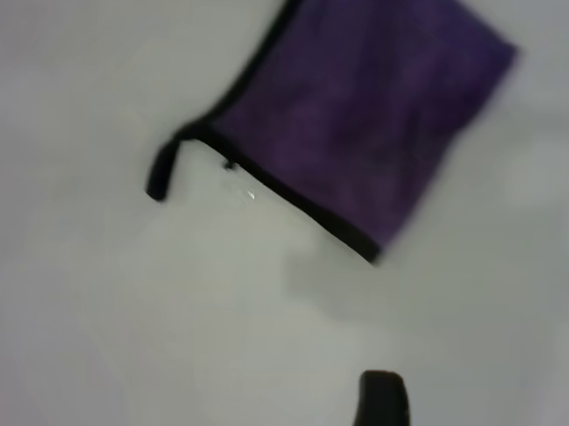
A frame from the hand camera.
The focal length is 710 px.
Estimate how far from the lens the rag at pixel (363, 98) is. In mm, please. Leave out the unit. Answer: 347
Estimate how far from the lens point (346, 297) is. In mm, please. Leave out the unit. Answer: 357
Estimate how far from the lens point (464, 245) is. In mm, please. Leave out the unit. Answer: 354
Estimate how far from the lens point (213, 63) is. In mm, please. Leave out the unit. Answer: 352
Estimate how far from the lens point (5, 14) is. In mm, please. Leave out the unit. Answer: 353
